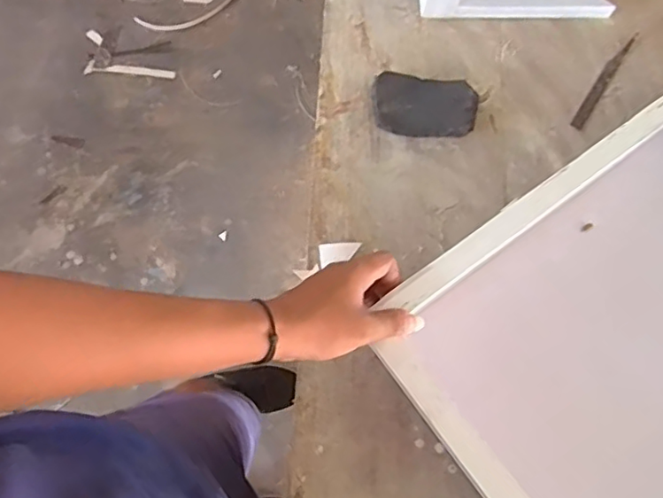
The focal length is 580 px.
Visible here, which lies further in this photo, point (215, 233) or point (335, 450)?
point (215, 233)

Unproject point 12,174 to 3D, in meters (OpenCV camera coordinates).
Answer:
(-0.791, -0.186, 1.438)

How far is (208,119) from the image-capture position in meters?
1.520

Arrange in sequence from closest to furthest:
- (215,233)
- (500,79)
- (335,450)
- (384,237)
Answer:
(335,450) < (384,237) < (500,79) < (215,233)

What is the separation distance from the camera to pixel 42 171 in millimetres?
1447

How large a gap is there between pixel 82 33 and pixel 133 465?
1502mm

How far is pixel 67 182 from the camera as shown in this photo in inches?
56.63

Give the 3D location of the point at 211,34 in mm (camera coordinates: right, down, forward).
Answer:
(-338, -602, 1624)

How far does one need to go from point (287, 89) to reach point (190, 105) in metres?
0.261

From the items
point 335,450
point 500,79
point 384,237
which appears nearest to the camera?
point 335,450

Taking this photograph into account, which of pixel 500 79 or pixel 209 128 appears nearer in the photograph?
pixel 500 79

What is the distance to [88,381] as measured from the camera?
14.08 inches

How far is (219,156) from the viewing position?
4.888ft

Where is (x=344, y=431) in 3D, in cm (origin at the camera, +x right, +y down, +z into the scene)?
(1.2, 16.4, 51.8)

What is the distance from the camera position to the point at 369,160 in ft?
1.963

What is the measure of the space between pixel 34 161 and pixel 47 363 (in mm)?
1280

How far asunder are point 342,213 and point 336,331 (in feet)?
0.600

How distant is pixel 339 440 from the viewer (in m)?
0.516

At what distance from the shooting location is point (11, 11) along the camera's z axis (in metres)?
1.560

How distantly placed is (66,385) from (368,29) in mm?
485

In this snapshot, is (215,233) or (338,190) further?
(215,233)

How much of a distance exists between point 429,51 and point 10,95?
129.9cm

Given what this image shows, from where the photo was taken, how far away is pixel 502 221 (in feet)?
1.637
